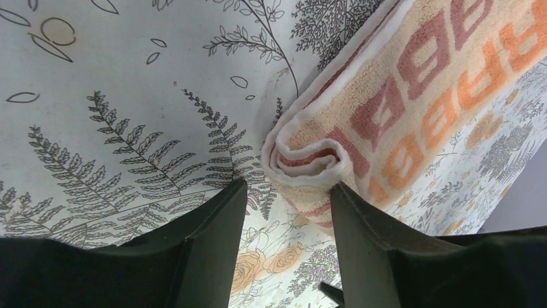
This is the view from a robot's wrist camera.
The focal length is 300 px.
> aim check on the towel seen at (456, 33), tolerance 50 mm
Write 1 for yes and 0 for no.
0
